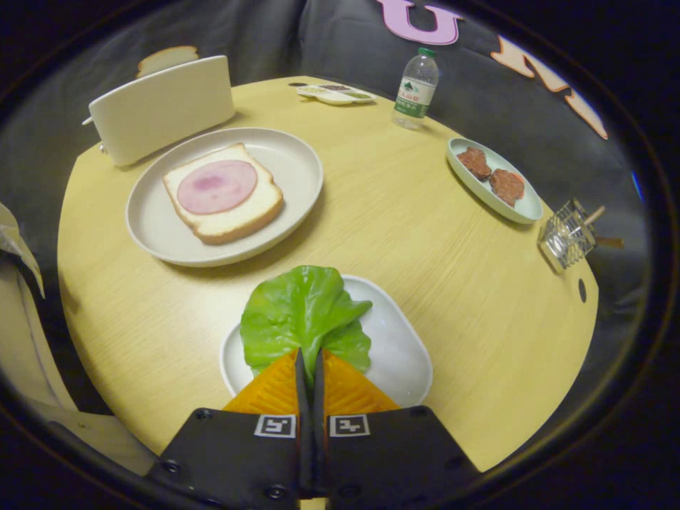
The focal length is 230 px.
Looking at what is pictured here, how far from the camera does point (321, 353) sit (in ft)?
0.42

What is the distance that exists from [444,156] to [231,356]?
441mm

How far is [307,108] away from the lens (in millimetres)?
379

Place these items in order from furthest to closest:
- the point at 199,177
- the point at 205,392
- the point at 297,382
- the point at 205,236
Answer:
the point at 199,177
the point at 205,236
the point at 205,392
the point at 297,382

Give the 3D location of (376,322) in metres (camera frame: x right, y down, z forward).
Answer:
(0.029, 0.060, 0.173)

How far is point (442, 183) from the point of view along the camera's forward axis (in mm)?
304

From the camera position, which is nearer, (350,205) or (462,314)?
(462,314)

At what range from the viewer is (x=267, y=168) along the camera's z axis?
0.795ft

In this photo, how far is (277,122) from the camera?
33.6cm

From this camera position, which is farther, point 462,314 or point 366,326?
point 462,314

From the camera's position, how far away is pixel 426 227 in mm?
256

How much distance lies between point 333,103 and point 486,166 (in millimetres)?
333

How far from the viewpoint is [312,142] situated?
0.31 meters

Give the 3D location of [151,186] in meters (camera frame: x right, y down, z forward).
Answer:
(-0.211, -0.094, 0.189)

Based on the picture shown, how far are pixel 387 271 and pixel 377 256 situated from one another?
0.02 meters

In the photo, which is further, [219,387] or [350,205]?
[350,205]

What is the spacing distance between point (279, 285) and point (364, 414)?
0.11 m

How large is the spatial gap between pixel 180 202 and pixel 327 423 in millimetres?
234

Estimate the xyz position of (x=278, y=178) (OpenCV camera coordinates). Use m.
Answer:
(-0.066, -0.098, 0.237)

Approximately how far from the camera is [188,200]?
0.18 meters

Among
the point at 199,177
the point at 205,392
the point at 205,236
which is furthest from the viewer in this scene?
the point at 199,177

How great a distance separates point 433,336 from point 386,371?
64 millimetres

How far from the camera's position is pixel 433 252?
9.39 inches
